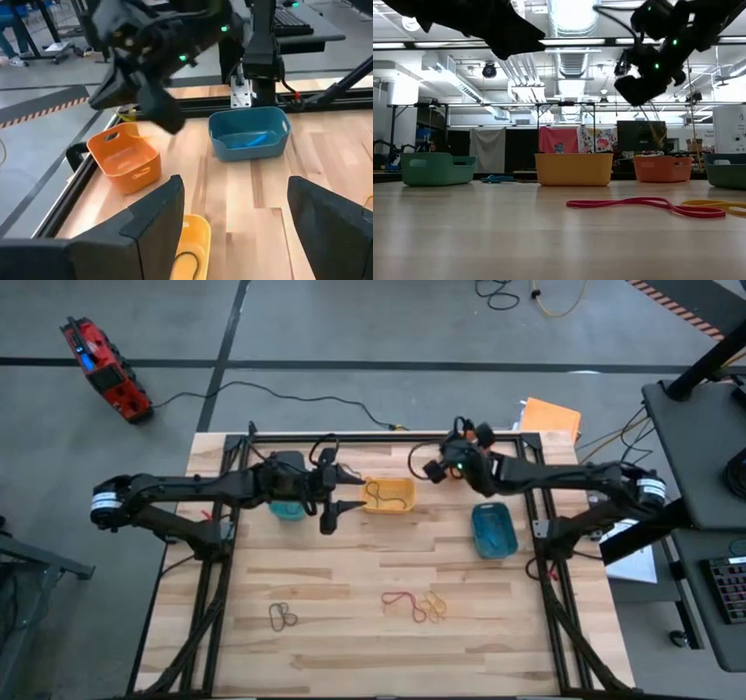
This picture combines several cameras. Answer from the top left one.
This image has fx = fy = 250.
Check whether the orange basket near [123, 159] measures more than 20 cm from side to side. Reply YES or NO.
NO

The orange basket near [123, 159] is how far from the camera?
about 529 mm

